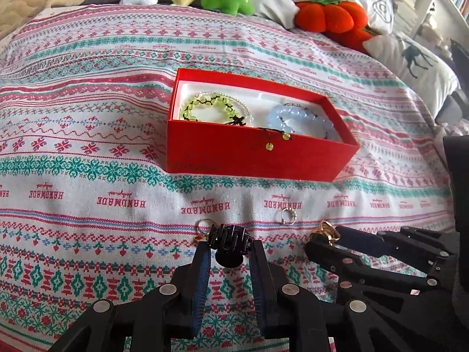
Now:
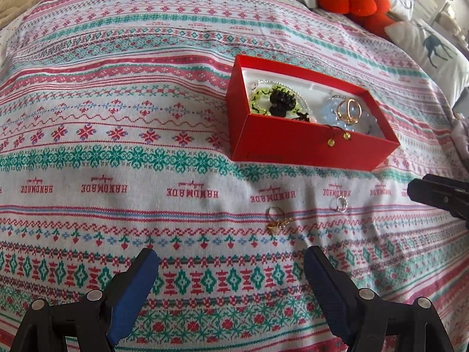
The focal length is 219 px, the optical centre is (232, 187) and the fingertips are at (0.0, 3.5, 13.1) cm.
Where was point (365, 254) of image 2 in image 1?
[319, 273]
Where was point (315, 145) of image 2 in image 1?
[252, 152]
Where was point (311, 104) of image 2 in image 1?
[255, 112]
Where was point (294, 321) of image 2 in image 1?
[216, 343]
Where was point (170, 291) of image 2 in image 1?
[88, 295]
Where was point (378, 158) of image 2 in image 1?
[336, 165]
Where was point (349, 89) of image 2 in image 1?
[304, 96]
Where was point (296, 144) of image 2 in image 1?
[229, 152]
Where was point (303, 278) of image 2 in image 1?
[234, 296]
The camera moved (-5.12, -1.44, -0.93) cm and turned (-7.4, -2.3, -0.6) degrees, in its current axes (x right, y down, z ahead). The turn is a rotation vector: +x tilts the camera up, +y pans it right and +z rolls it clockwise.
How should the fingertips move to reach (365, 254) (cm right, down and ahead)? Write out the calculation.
Same point in image 1: (319, 273)
Lens distortion: too large to triangulate
Estimated depth ≈ 18.2 cm
Right of the camera ≈ 13.3 cm
Down from the camera ≈ 6.8 cm
From the fingertips = (right, down, depth) − fingertips = (13.3, 6.8, 18.2) − (0.0, 3.5, 13.1) = (13.3, 3.3, 5.1) cm
Between the fingers? no
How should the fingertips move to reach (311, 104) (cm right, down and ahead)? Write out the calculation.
Same point in image 1: (255, 112)
Lens distortion: too large to triangulate
Estimated depth ≈ 20.9 cm
Right of the camera ≈ 8.3 cm
Down from the camera ≈ -8.7 cm
From the fingertips = (right, down, depth) − fingertips = (8.3, -8.7, 20.9) − (0.0, 3.5, 13.1) = (8.3, -12.2, 7.8) cm
Between the fingers? no
